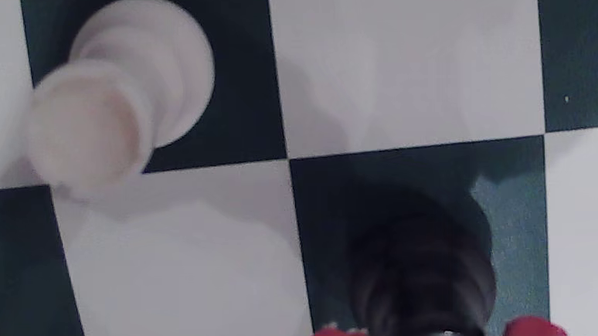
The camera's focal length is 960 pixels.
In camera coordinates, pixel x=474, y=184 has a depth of 5.6in.
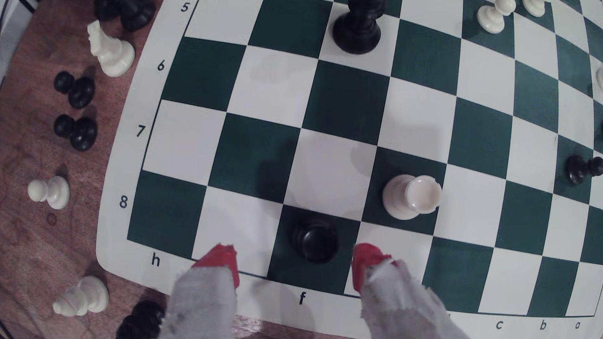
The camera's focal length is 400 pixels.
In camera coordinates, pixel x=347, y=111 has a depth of 7.5in.
